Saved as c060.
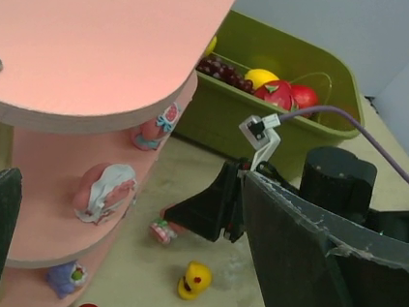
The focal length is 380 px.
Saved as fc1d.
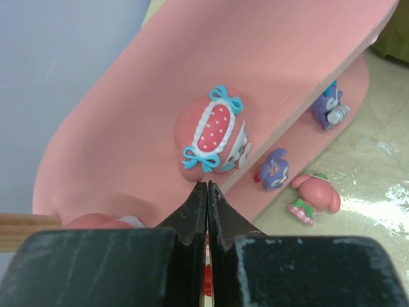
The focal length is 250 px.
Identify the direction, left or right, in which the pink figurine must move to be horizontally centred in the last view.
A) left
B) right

A)

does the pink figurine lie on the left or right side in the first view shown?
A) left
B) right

A)

